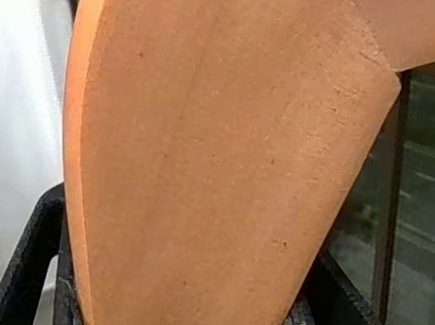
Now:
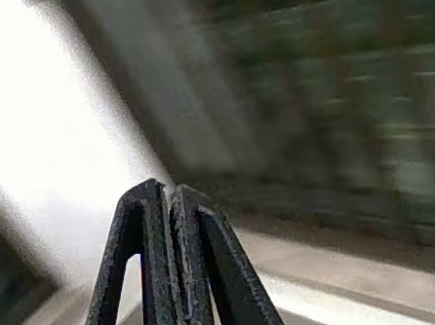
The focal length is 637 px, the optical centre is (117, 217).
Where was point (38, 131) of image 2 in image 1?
[10, 99]
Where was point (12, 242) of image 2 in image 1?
out of view
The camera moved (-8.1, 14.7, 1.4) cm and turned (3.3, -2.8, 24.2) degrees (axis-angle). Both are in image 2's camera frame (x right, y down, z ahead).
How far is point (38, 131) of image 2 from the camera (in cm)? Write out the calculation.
In image 1: (10, 99)
Lens distortion: small
Without the rotation = (10, 99) rotated by (-3.3, 2.8, -24.2) degrees = (11, 183)
Shift in y = 183 - 131 = 52 px
Pixels from centre = 183 - 217 = -34 px
Depth = (focal length · move down - pixels from centre · move ahead) / shift = (637 · 14.7 - (-34) · 1.4) / 52 = (9363.9 - (-47.6)) / 52 = 9411.5 / 52 = 181.0 cm
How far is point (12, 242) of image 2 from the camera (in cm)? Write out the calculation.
In image 1: out of view, so can't triangulate
Estimated depth ≈ 189.0 cm
